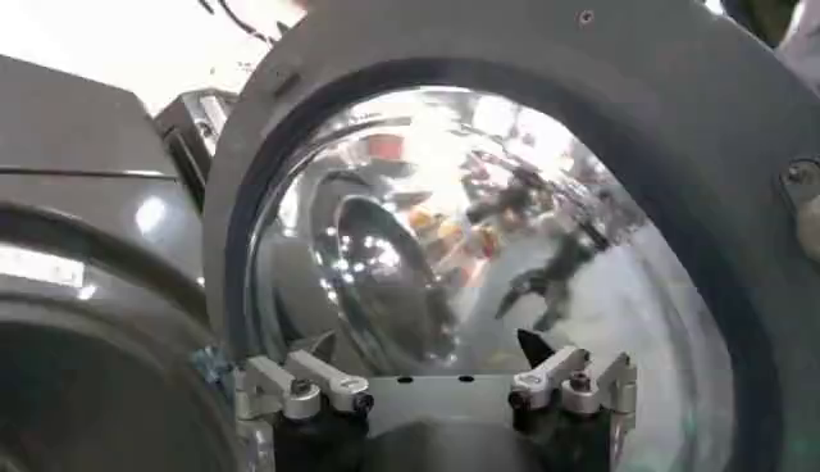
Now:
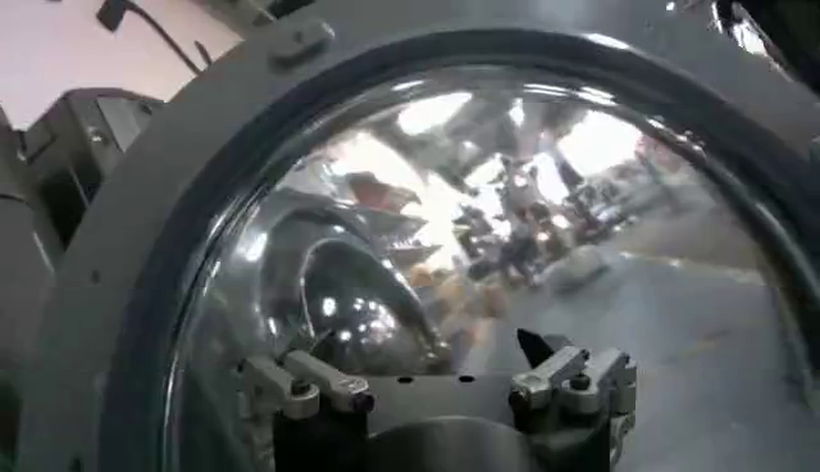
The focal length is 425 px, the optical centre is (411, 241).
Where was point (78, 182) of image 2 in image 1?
[193, 160]
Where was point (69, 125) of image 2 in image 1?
[184, 118]
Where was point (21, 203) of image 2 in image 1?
[176, 180]
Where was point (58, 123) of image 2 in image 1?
[176, 116]
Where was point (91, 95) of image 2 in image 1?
[195, 96]
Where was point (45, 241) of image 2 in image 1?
[192, 205]
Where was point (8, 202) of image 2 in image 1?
[172, 180]
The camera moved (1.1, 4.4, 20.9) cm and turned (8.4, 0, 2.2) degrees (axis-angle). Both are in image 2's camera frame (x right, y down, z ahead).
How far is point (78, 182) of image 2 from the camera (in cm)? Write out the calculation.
Match in image 1: (193, 160)
Lens distortion: small
Corrected for the turn = (193, 160) rotated by (-8.4, 0, -2.2) degrees = (195, 231)
Parallax in x = 195 - 78 = 117 px
Pixels from centre = 195 - 411 = -216 px
Depth = (focal length * move right - pixels from centre * move ahead) / parallax = (425 * 1.1 - (-216) * 20.9) / 117 = (467.5 - (-4514.4)) / 117 = 4981.9 / 117 = 42.6 cm
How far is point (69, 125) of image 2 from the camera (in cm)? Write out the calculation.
Match in image 1: (184, 118)
Lens distortion: small
Corrected for the turn = (184, 118) rotated by (-8.4, 0, -2.2) degrees = (187, 192)
Parallax in x = 187 - 69 = 118 px
Pixels from centre = 187 - 411 = -224 px
Depth = (focal length * move right - pixels from centre * move ahead) / parallax = (425 * 1.1 - (-224) * 20.9) / 118 = (467.5 - (-4681.6)) / 118 = 5149.1 / 118 = 43.6 cm
